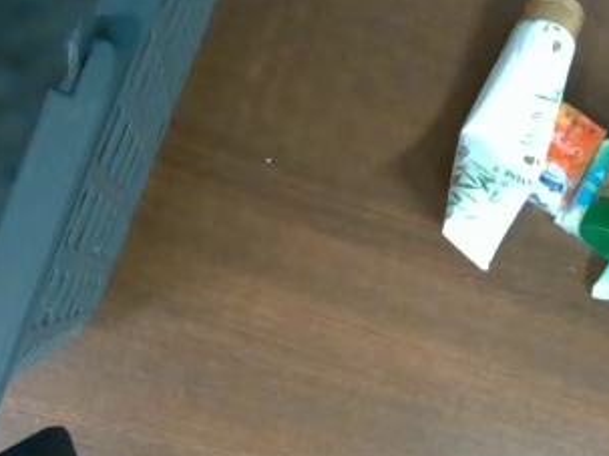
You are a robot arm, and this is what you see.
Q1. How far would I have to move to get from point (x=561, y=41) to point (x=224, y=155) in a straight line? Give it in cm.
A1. 25.9 cm

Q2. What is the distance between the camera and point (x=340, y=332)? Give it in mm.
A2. 468 mm

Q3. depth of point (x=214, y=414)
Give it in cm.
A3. 45.7 cm

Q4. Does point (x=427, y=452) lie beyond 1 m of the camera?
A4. no

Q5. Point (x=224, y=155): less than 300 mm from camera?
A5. no

